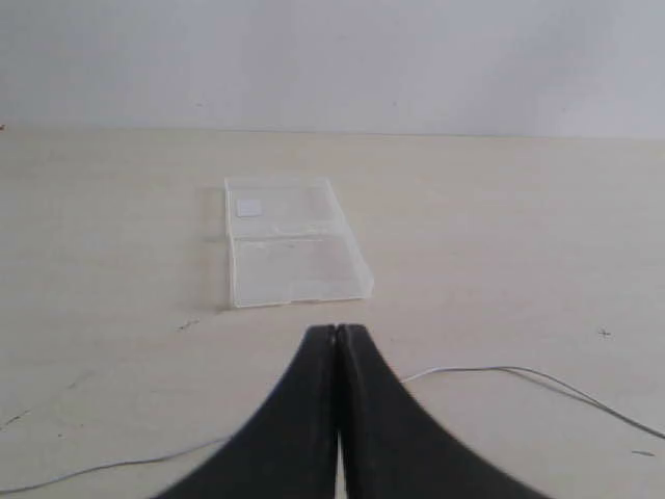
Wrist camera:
Prompt: How much is the distance from the surface at column 110, row 243 to the case located at column 296, row 253 (inches)?
Response: Approximately 6.4 inches.

Prompt: The case located at column 296, row 253 closer than 40 inches to the lens? True or false?
Response: True.

Prompt: Measure the surface at column 363, row 356 to the surface at column 271, row 480, straight line. (Unit: inches)
Response: Approximately 1.6 inches.

